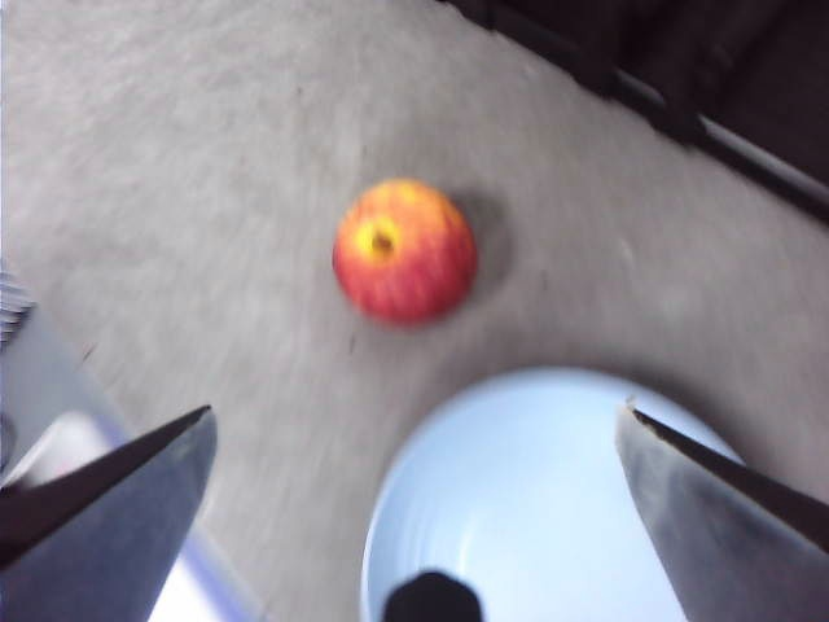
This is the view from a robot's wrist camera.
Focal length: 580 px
Vertical direction of the apple from the blue plate at column 544, row 494 in the frame: up
from the camera's view, the apple is, relative to the blue plate at column 544, row 494, on the left.
